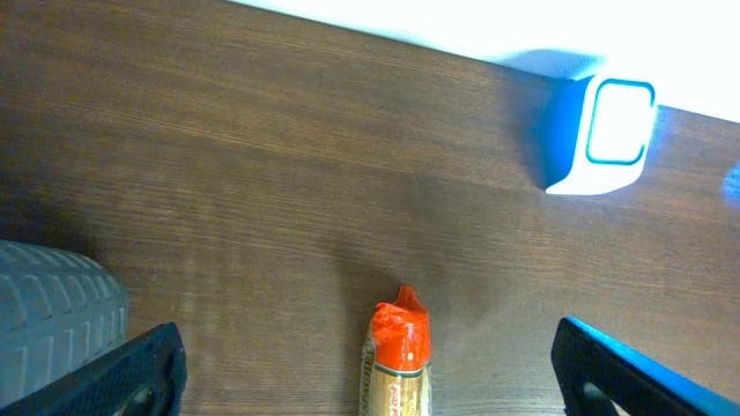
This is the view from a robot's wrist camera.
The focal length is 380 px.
Question: I need to center on the grey ribbed bin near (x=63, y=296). Shift left or right? Answer in JSON.
Answer: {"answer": "left"}

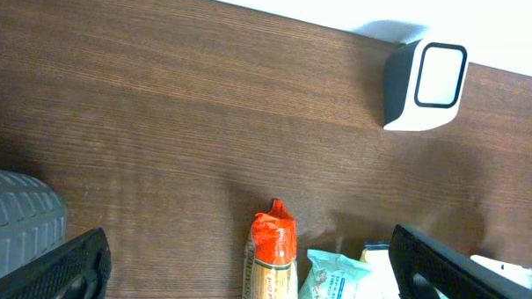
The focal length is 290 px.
Question: I need to center on the grey ribbed bin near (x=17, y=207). Shift left or right? Answer in JSON.
Answer: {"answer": "left"}

